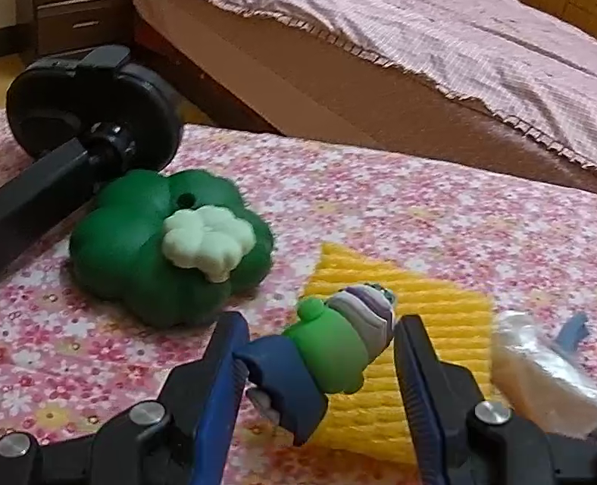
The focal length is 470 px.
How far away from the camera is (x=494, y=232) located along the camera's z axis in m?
0.288

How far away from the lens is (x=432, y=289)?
0.580 feet

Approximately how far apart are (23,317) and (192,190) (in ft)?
0.335

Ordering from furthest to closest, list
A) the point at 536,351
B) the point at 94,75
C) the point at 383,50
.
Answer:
the point at 383,50 > the point at 94,75 > the point at 536,351

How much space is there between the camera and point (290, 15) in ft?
3.349

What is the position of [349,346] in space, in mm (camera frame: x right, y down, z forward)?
(12, 25, 111)

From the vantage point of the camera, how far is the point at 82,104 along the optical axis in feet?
0.717

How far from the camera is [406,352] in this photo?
104 mm

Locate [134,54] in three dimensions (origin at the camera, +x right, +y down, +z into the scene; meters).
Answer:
(-0.642, -0.710, 1.610)

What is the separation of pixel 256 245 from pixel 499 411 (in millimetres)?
146

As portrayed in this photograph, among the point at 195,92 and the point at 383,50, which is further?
the point at 195,92

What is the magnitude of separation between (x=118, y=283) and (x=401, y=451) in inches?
5.04

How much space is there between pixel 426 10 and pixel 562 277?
113.4 centimetres

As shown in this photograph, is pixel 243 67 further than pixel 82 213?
Yes

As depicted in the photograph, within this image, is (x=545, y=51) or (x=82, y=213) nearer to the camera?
(x=82, y=213)

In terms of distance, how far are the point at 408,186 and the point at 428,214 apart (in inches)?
1.13

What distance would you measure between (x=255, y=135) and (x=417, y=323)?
0.237 meters

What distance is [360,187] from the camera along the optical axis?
293mm

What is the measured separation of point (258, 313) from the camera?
0.207 m

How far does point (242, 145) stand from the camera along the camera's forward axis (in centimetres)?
30.7

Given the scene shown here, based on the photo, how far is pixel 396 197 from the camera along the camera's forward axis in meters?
0.294

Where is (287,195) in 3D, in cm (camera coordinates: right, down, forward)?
(-0.7, -2.8, 27.7)

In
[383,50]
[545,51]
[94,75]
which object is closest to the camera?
[94,75]
